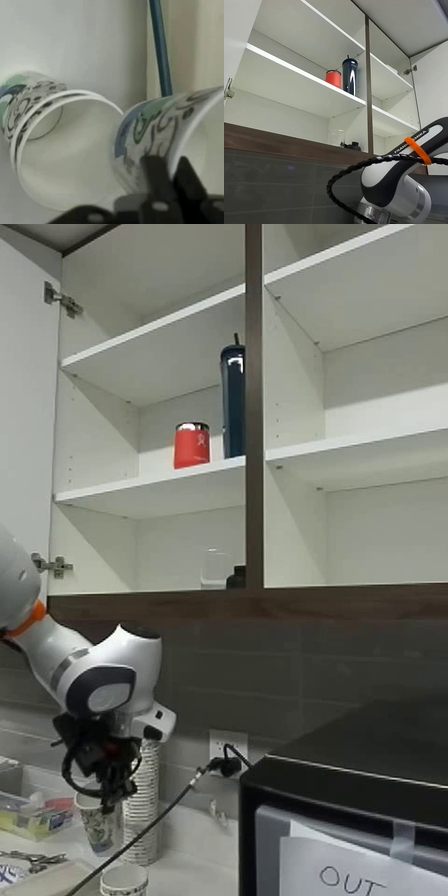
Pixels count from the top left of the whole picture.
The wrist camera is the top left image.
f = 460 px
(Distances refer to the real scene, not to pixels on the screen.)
What is the Euclidean distance between the point at (194,187) and the point at (86,68)? Answer in a sentence. Answer: As the crow flies, the point at (194,187) to the point at (86,68) is 30.7 cm.
I want to know how far the point at (10,52) is from the point at (150,74). Answer in a sentence. Answer: The estimated distance from the point at (150,74) to the point at (10,52) is 12.6 cm.
I need to know which of the point at (86,68) and the point at (208,170) is farther from the camera. Answer in a sentence. Answer: Of the two, the point at (86,68) and the point at (208,170), the farther is the point at (86,68).
Find the distance between the point at (140,58) and the point at (208,170). Answer in a sentence. Answer: From the point at (140,58) to the point at (208,170) it is 22.8 cm.
how much further is the point at (140,58) than the point at (10,52) from the cam
Answer in a sentence. Answer: How much farther the point at (140,58) is than the point at (10,52) from the camera: 6.1 cm.
For the point at (57,113) and the point at (194,187), which is farther from the camera? Answer in a sentence. Answer: For the point at (57,113) versus the point at (194,187), the deeper object is the point at (57,113).
